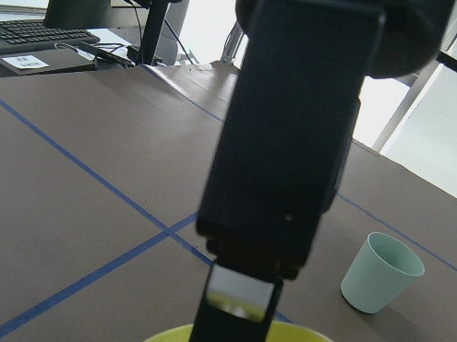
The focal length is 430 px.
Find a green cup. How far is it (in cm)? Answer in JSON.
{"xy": [386, 267], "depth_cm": 50.0}
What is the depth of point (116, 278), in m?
0.441
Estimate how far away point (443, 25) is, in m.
0.128
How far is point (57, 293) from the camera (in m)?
0.400
